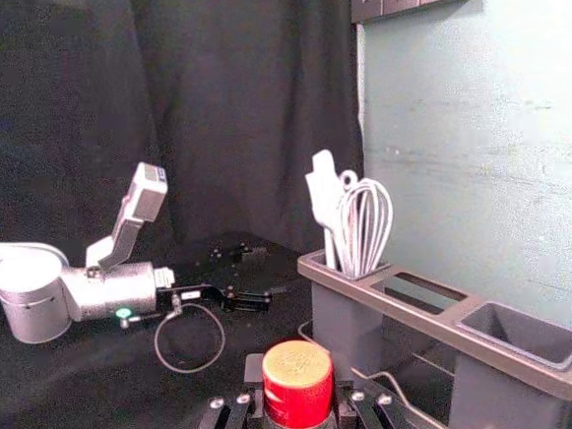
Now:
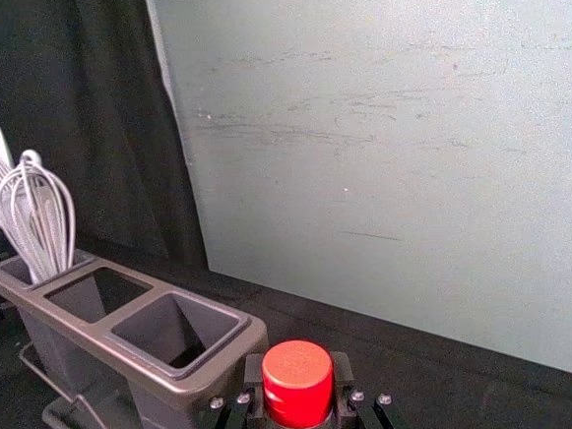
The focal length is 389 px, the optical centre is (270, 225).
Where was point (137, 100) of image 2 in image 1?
[333, 132]
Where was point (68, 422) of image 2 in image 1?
hidden
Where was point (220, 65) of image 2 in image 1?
[420, 106]
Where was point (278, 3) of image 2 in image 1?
[498, 53]
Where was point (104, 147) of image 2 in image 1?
[297, 169]
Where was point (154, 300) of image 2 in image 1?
[482, 305]
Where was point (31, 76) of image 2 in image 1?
[256, 105]
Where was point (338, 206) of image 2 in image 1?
[529, 253]
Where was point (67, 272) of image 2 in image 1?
[377, 270]
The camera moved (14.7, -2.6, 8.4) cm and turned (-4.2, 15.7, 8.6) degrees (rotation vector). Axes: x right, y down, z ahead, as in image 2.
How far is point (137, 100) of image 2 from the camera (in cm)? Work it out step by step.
In image 1: (333, 132)
Lens distortion: small
Corrected for the turn = (333, 132) rotated by (4.2, -15.7, -8.6) degrees = (209, 101)
Disparity in x = 209 − 137 = 72 px
Pixels from centre = 209 − 270 = -61 px
Depth = (focal length × move right − pixels from centre × move ahead) / disparity = (389 × 14.7 − (-61) × 8.4) / 72 = (5718.3 − (-512.4)) / 72 = 6230.7 / 72 = 86.5 cm
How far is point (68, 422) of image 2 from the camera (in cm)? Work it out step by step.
In image 1: hidden, so can't triangulate
Depth ≈ 34.3 cm
